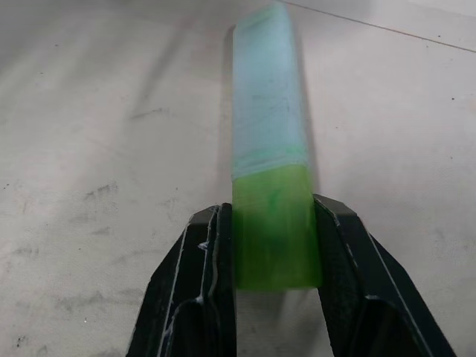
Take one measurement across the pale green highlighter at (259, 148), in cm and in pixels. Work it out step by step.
Physical size ≈ 2.5 cm
Endpoints: (232, 151), (307, 144)
Size in pixels = √((307 − 232)² + (151 − 144)²) = 75 px
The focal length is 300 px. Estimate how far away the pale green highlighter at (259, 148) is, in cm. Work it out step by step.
Distance = focal length × physical size / size in pixels = 300 × 2.5 / 75 = 10.0 cm
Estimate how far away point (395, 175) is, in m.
0.113
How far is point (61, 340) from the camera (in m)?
0.093
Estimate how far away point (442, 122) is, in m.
0.122
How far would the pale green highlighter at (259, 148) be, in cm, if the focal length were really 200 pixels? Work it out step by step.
Distance = focal length × physical size / size in pixels = 200 × 2.5 / 75 = 6.7 cm
